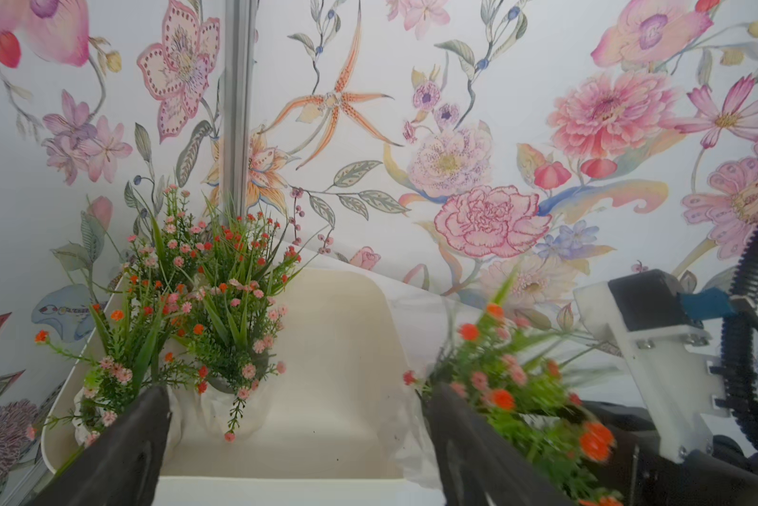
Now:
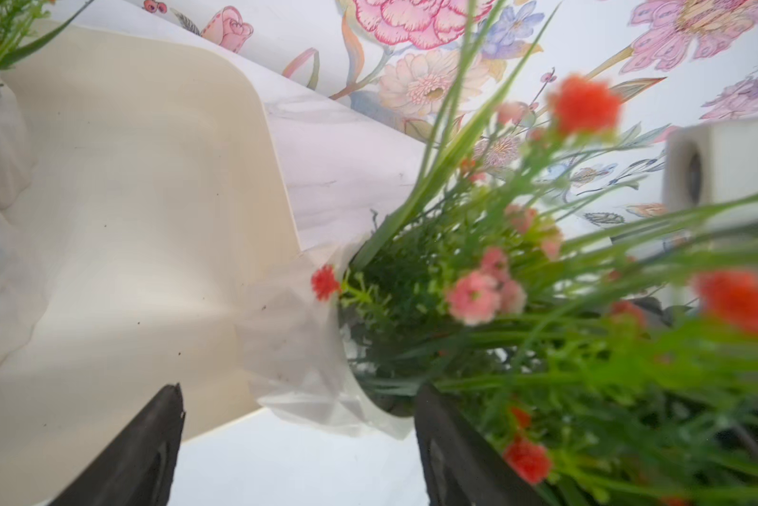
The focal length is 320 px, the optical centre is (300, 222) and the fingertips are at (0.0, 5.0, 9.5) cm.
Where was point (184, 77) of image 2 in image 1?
[341, 287]
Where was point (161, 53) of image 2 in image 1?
[330, 276]
